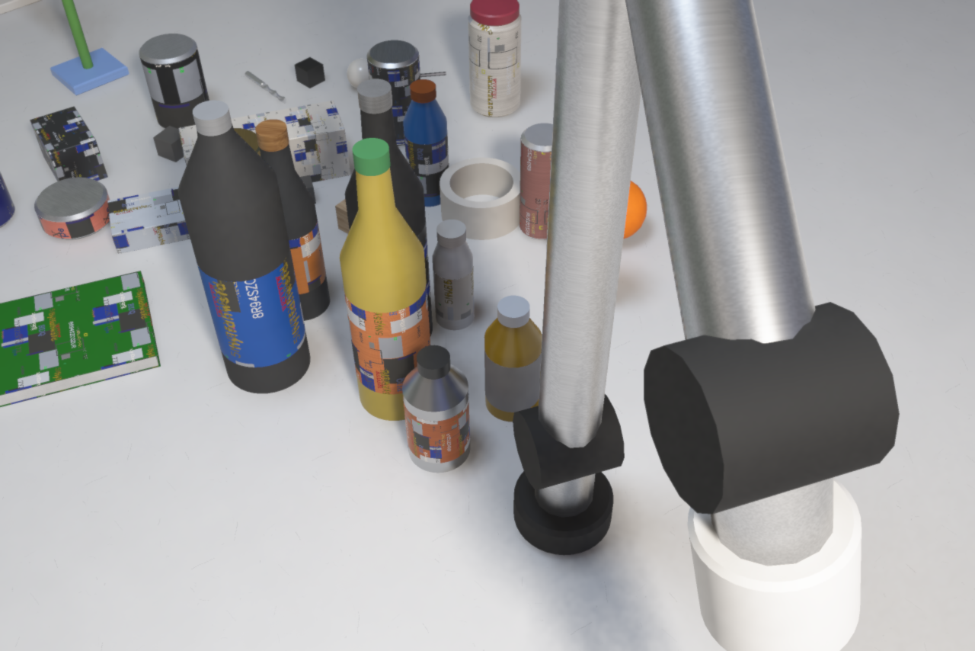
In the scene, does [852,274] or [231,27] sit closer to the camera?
[852,274]

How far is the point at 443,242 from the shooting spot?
1049 millimetres

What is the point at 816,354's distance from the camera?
15.29 inches

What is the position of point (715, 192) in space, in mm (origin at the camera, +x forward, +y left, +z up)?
(407, -90, 52)

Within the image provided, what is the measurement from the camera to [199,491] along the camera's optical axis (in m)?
0.977

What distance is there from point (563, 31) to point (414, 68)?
2.440 ft

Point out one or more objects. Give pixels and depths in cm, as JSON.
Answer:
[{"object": "box", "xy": [147, 220], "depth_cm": 121.8}]

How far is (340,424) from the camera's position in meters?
1.033

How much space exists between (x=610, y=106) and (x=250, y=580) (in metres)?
0.540

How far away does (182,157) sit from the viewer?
4.447 ft

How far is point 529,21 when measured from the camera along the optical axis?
1.605m

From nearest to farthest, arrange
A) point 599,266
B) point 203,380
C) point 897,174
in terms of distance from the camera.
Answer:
1. point 599,266
2. point 203,380
3. point 897,174

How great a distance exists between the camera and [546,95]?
1.456 metres

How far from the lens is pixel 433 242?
48.50 inches

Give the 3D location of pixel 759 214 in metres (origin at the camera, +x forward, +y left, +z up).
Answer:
(0.404, -0.106, 0.043)

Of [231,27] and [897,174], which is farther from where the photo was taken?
[231,27]

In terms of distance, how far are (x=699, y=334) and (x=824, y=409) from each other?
0.056 metres

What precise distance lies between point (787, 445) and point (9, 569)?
777 mm
